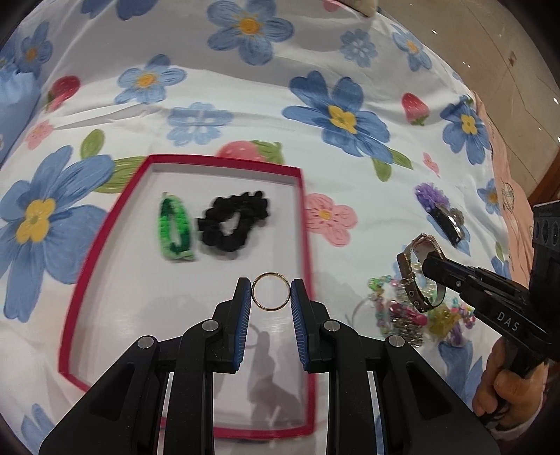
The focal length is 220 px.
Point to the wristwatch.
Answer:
(418, 273)

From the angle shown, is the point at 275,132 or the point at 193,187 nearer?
the point at 193,187

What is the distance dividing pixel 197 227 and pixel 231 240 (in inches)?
1.51

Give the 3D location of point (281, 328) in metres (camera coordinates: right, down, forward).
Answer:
(0.010, 0.086, 0.177)

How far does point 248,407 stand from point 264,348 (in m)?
0.055

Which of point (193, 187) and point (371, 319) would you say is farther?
point (193, 187)

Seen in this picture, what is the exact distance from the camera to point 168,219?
0.708 feet

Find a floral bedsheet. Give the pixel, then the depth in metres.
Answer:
(245, 105), 0.352 metres

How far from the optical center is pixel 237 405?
12.9 centimetres

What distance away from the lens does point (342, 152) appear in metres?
0.350

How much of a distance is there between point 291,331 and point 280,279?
2.07 inches

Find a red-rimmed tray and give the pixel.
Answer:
(300, 210)

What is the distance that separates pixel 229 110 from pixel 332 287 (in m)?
0.327

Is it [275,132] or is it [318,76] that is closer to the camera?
[275,132]

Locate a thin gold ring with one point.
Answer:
(271, 275)

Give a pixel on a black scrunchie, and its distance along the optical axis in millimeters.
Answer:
(235, 221), 229 millimeters

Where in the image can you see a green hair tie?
(174,229)

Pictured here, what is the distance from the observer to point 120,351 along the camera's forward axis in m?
0.132

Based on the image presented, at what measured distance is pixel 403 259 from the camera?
13.9cm

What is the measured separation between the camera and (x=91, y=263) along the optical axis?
0.155 metres

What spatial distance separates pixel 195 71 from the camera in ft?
1.067

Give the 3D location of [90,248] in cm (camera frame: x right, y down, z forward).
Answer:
(-19.3, 2.0, 17.2)

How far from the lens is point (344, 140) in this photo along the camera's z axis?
15.08 inches
